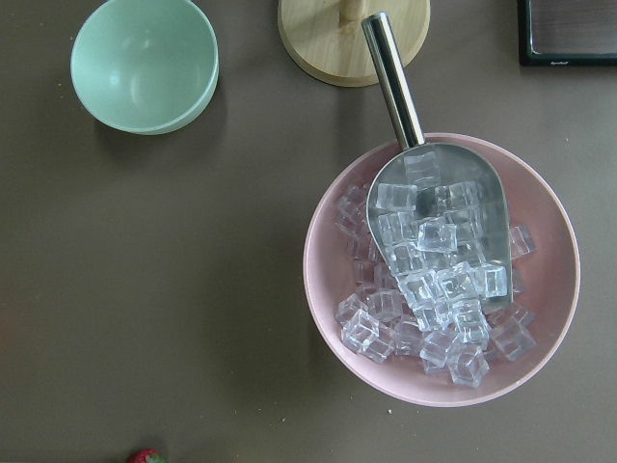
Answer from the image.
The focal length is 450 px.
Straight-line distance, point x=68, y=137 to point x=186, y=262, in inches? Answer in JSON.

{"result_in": 7.1}

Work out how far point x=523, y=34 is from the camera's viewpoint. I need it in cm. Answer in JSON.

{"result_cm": 42.9}

